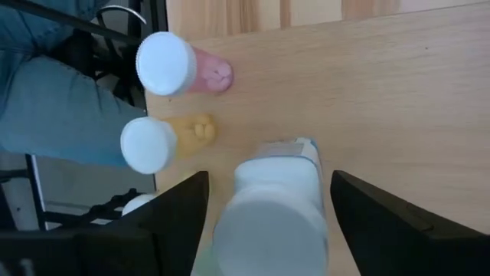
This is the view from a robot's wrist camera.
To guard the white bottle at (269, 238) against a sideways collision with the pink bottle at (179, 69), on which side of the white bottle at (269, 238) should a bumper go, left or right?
left
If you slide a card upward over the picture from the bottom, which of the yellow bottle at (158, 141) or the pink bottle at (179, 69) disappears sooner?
the yellow bottle
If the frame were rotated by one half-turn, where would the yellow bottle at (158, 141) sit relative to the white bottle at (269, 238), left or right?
right
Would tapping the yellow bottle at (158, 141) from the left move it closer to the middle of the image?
yes
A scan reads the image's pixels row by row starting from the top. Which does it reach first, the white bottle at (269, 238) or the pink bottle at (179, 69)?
the pink bottle
